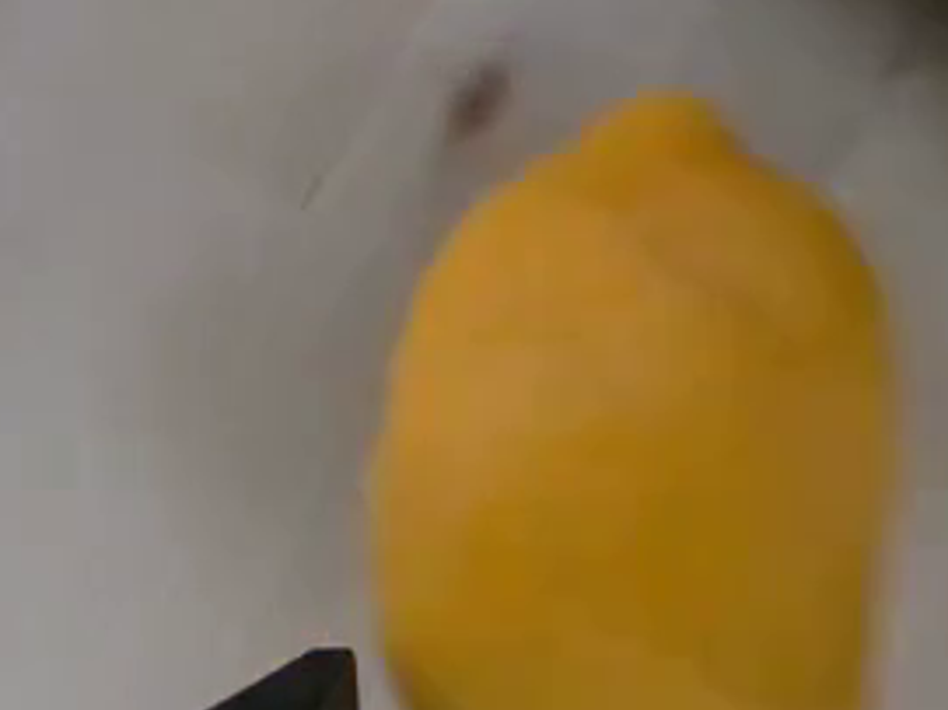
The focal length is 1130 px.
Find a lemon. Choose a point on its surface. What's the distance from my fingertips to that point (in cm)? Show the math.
Where the fingertips would meet: pixel (684, 690), depth ≈ 10.9 cm
Lemon: pixel (634, 487), depth ≈ 9.6 cm
Forward = object depth - fingertip depth = 9.6 - 10.9 = -1.3 cm
Right of the fingertips ≈ -0.5 cm
Down from the fingertips ≈ -1.9 cm
Total distance = √(forward² + right² + down²) = √((-1.3)² + (-0.5)² + (-1.9)²) = 2.4 cm
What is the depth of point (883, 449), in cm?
10.6
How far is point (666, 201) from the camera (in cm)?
9.9
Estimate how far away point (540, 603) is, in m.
0.099
